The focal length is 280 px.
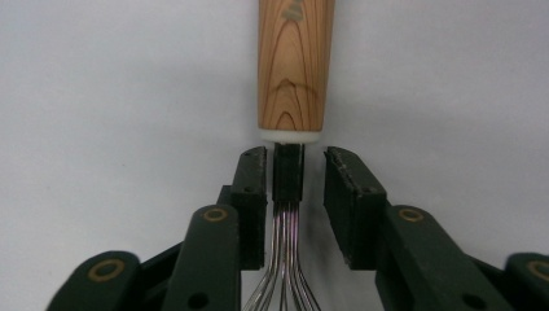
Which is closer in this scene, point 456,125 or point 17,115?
point 456,125

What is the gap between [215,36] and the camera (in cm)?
10.4

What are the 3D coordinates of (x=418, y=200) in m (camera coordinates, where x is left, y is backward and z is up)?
(-0.056, -0.109, -0.018)

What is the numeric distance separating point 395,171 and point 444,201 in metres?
0.022

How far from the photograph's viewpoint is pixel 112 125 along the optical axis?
11.8 centimetres

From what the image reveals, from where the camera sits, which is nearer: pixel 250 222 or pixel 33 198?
pixel 250 222

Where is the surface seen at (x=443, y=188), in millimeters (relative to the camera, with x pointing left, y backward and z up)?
(-65, -107, -13)

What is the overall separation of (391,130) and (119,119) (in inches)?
4.31

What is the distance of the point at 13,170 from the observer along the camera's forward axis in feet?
0.430

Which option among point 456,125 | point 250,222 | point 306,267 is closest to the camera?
point 250,222

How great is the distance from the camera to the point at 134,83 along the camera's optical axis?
113mm

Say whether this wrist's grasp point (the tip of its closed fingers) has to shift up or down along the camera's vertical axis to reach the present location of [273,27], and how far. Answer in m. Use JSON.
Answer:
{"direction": "up", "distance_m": 0.041}

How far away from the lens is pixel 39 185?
131mm

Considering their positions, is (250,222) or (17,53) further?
(17,53)

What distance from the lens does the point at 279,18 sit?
0.075 meters

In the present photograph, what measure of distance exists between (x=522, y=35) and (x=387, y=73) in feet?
0.142

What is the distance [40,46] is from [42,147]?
0.143 ft

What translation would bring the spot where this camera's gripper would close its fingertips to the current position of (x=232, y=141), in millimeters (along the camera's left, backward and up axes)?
(25, -1, 12)

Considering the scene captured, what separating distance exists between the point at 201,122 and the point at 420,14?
0.287 feet

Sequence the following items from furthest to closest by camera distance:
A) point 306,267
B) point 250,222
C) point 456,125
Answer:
point 306,267, point 456,125, point 250,222

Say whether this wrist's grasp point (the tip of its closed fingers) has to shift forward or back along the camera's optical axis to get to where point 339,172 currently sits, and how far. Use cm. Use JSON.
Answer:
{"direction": "back", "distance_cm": 3.3}

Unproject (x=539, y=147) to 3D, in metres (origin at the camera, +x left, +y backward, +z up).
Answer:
(-0.095, -0.100, 0.003)

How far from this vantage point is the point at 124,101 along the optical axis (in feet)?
0.378

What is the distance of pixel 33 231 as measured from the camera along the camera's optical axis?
13.8 centimetres

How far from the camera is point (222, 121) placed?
112 mm

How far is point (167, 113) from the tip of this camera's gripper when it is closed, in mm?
57
